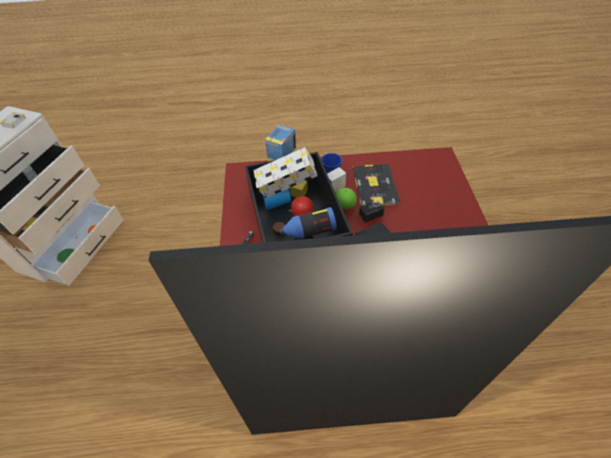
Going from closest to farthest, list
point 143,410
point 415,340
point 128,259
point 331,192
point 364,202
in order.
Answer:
point 415,340 → point 331,192 → point 364,202 → point 143,410 → point 128,259

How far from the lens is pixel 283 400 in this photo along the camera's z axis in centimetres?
140.2

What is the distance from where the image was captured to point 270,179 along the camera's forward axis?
50.03 inches

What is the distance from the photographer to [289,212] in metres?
1.382

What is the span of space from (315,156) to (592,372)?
1700 mm

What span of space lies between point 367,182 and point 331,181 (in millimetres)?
153

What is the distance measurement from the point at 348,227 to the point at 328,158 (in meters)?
0.390

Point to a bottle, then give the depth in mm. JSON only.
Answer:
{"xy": [310, 224], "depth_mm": 1178}

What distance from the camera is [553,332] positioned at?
2.028 m

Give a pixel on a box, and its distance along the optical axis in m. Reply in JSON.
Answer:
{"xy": [285, 172], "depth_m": 1.258}

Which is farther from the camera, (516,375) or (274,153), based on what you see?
(516,375)

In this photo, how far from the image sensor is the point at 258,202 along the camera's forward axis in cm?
141.5

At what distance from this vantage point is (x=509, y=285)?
872 millimetres

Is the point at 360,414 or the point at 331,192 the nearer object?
the point at 331,192

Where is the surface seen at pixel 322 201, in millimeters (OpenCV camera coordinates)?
(61, -96, 1409)

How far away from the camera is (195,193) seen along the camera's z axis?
2718 millimetres

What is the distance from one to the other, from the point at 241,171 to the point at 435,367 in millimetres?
966

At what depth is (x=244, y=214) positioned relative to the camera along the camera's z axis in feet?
4.544

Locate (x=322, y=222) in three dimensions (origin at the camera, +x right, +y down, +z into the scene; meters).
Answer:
(0.051, -0.019, 1.181)
